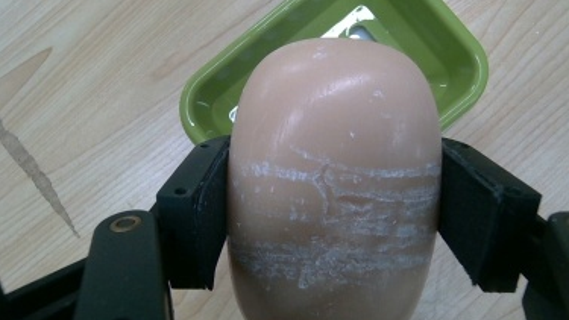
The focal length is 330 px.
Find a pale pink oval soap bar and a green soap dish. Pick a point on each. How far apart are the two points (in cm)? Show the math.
Pale pink oval soap bar: at (334, 155), depth ~ 6.8 cm
Green soap dish: at (381, 6), depth ~ 17.6 cm
Gap in the image plane ~ 8.8 cm
Depth gap = 17.6 - 6.8 = 10.8 cm
Distance = sqrt(gap in the image plane**2 + depth gap**2) = sqrt(8.8**2 + 10.8**2) = 13.9 cm
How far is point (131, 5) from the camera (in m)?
0.19
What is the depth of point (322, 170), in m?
0.07
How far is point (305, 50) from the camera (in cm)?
7.7
